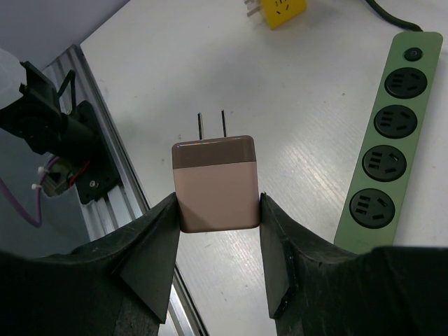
Can you tell me which is farther away, point (247, 119) or the brown two-prong plug @ (215, 183)?
=> point (247, 119)
Can you tell me which is farther away, point (364, 40) or point (232, 64)?
=> point (232, 64)
Can you tell me which is farther away, point (52, 40) or point (66, 225)?
=> point (52, 40)
Can you tell me which is farther away, point (80, 244) or point (234, 175)?
=> point (80, 244)
How far apart are point (232, 64) and the brown two-prong plug @ (215, 183) in real space, point to point, in cm? Round it.
=> 32 centimeters
